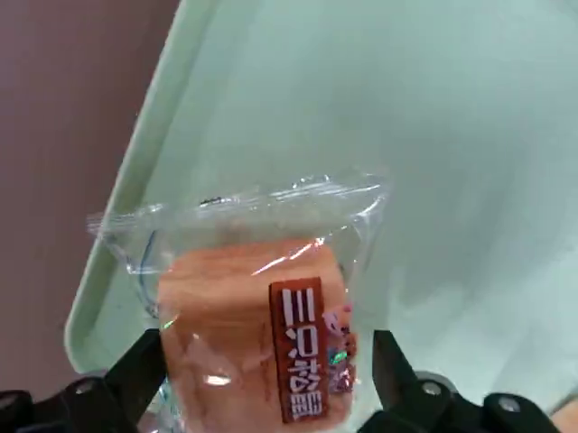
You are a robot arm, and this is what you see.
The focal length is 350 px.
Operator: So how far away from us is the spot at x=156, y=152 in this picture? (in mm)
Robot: 153 mm
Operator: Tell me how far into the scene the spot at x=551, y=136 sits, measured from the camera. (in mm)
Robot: 157 mm
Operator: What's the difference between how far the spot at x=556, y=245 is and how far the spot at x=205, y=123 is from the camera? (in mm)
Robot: 23 mm
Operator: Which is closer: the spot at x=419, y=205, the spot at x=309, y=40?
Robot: the spot at x=309, y=40
